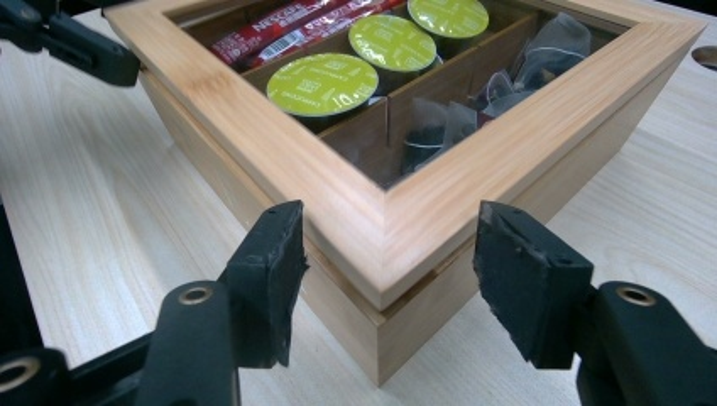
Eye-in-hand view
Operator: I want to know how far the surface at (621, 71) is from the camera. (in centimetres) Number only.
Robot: 16.5
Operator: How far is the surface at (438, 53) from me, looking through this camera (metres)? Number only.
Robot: 0.234
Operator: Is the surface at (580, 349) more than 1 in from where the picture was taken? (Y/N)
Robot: Y
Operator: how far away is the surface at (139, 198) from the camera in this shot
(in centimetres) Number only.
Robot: 24.5
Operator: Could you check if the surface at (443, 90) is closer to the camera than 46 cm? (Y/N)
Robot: Y
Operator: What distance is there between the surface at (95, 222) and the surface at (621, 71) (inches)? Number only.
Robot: 11.9
